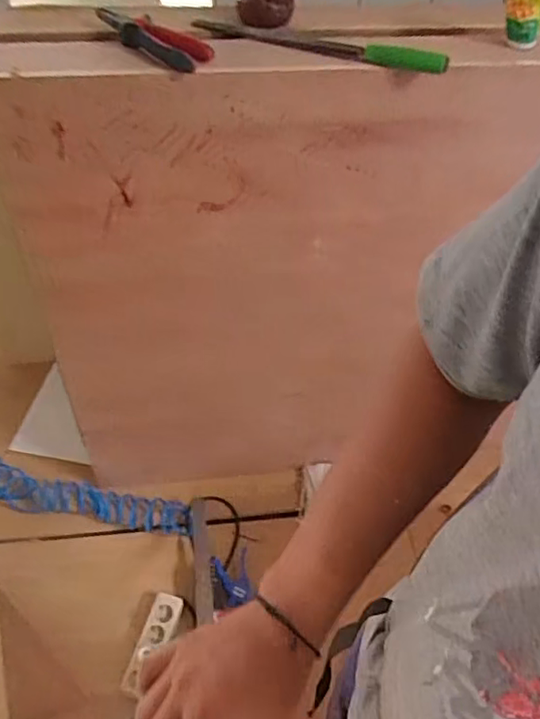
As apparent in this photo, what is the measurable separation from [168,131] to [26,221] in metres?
0.259

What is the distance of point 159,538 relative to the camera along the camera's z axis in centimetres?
139.0

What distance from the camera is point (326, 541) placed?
395 millimetres

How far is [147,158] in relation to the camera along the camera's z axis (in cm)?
85.2

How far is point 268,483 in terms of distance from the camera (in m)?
1.523

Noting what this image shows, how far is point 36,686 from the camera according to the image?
1164 millimetres

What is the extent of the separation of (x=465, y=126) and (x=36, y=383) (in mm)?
1386

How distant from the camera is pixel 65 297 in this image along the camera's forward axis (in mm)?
1020

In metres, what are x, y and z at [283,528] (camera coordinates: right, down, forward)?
(0.031, 0.393, 1.392)

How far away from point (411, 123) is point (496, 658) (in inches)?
29.84

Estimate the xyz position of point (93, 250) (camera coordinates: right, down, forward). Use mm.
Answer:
(-277, -170, 942)

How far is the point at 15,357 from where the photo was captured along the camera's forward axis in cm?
172.6

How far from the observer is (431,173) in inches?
36.17

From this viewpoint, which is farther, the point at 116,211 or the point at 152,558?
the point at 152,558

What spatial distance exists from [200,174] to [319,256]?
0.795ft

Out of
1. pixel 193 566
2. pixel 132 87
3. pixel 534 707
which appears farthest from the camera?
pixel 193 566

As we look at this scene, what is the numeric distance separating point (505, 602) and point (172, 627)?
113.2 cm

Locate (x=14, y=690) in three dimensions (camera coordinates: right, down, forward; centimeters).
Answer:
(-49.6, 64.2, 114.5)

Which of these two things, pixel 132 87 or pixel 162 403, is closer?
pixel 132 87

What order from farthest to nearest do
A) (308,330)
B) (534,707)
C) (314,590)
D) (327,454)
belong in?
(327,454) > (308,330) > (314,590) > (534,707)

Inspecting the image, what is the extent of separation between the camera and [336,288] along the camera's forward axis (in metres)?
1.073

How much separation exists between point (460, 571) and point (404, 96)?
2.308 ft

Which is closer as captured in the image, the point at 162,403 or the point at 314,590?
the point at 314,590
